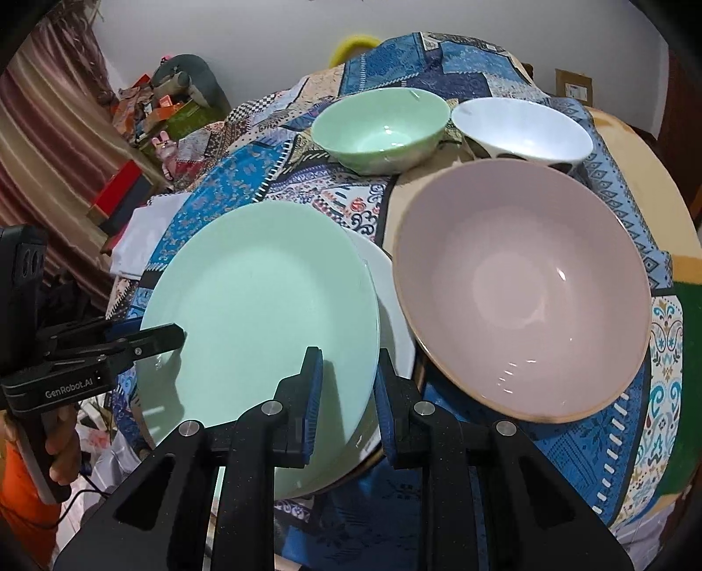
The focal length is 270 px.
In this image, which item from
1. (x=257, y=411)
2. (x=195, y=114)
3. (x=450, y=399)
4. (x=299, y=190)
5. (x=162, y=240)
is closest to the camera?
(x=257, y=411)

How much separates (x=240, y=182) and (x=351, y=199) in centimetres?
22.3

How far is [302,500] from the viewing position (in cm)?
12.1

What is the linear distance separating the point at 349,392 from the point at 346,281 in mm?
54

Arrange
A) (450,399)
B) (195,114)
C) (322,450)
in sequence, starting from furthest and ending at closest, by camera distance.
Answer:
(195,114) → (450,399) → (322,450)

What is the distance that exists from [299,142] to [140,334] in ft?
1.084

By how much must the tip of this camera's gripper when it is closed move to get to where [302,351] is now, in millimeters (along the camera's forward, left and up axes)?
(8, 22, 6)

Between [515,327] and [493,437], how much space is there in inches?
4.01

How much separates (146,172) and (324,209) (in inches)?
69.13

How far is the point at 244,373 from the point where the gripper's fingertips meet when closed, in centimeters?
5.9

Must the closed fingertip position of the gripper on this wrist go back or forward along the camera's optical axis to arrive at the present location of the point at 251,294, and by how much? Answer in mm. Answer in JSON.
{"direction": "forward", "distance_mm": 34}

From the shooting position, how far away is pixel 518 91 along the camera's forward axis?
12.37 inches

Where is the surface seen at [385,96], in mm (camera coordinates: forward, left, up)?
(261, -51, 233)

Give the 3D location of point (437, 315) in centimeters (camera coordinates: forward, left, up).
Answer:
(13.8, -5.0, -1.2)

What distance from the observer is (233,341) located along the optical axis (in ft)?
0.504

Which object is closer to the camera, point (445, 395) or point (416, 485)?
point (416, 485)

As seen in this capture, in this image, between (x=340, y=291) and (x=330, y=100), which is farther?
(x=330, y=100)

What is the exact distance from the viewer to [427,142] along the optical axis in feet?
0.648

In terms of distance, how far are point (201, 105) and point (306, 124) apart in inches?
56.07

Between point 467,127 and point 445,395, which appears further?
point 467,127

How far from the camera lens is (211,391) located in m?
0.143

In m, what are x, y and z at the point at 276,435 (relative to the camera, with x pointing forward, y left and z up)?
(0.070, 0.019, -0.042)

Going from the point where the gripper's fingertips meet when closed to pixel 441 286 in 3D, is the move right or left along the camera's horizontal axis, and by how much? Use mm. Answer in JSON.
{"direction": "right", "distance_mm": 58}

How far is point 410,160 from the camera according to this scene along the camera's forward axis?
216mm

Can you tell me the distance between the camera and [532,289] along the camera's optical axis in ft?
0.481

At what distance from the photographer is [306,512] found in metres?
0.116

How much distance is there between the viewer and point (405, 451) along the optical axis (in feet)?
0.213
